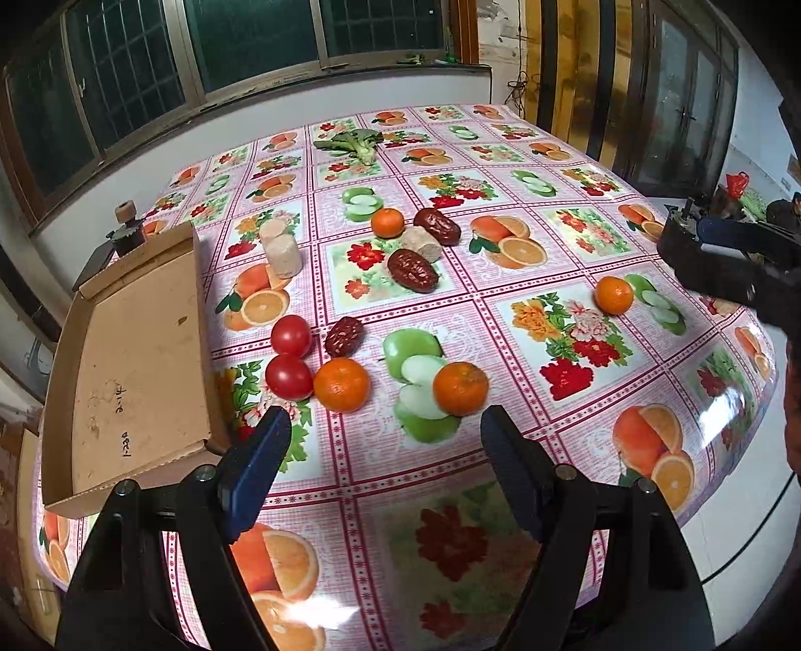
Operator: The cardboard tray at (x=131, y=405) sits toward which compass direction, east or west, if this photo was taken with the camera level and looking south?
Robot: east
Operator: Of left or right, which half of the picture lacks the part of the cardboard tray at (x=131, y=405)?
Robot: right
